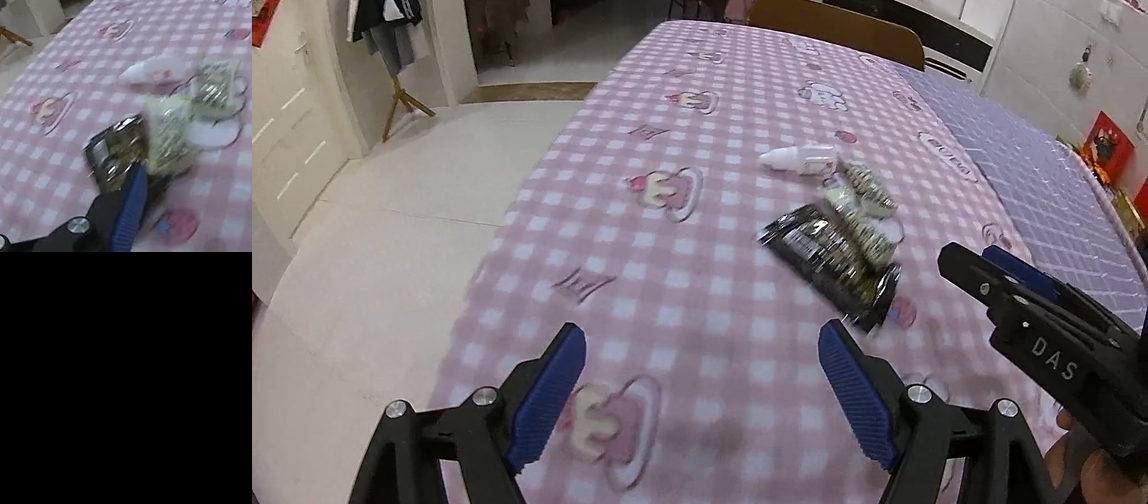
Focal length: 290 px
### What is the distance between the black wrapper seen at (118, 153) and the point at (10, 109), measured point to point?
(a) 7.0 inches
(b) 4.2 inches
a

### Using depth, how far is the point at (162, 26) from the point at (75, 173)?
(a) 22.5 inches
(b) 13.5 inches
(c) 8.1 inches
c

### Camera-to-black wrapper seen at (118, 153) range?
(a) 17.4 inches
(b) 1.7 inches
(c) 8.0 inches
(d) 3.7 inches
c

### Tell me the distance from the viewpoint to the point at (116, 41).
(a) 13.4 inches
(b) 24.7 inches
a

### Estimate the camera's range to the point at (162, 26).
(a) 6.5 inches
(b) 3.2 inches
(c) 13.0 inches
c

